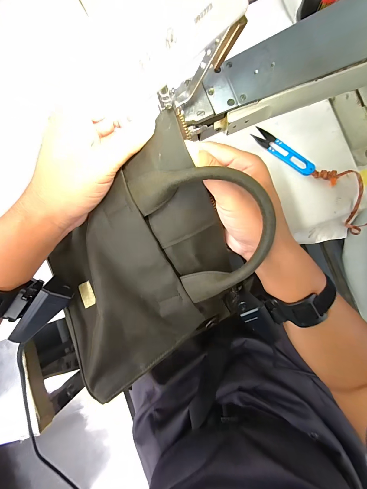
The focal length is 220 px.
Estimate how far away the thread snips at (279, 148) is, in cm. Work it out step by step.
Edge pixels: (256, 128), (315, 170)
True span ≈ 10.4 cm
Span in pixels = √((315 − 256)² + (170 − 128)²) = 72 px
Depth = focal length × true span ÷ span in pixels = 220 × 10.4 ÷ 72 = 31.8 cm
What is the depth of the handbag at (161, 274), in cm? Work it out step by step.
Edge pixels: (255, 181), (90, 395)
True span ≈ 30.0 cm
Span in pixels = √((255 − 90)² + (395 − 181)²) = 270 px
Depth = focal length × true span ÷ span in pixels = 220 × 30.0 ÷ 270 = 24.4 cm
